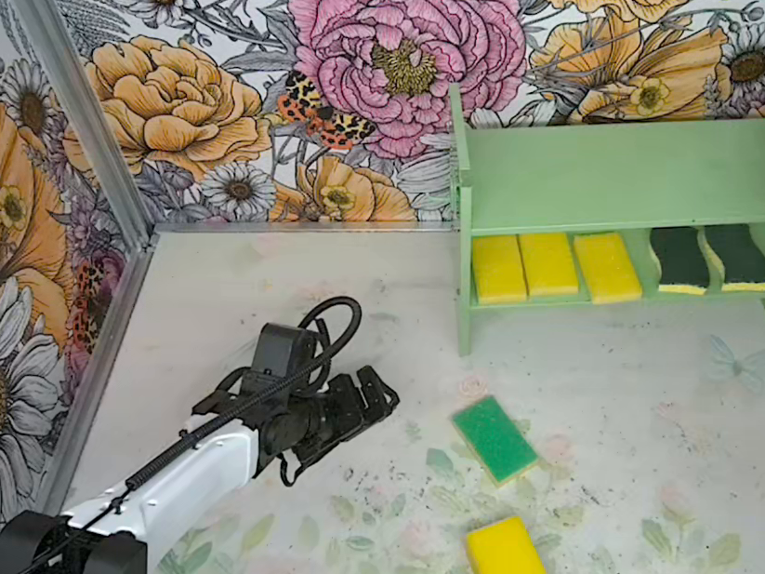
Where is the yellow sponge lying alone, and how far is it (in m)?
(510, 572), 0.833 m
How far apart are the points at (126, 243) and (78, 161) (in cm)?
20.0
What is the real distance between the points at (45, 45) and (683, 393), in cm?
102.8
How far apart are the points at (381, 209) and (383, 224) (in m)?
0.034
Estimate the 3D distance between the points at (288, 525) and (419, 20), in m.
0.707
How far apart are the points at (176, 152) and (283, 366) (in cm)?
62.4
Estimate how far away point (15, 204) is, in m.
0.932
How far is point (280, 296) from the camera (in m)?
1.148
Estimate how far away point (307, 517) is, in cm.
90.2
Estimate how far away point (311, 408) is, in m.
0.764
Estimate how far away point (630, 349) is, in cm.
108.4
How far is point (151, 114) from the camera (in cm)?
111.4
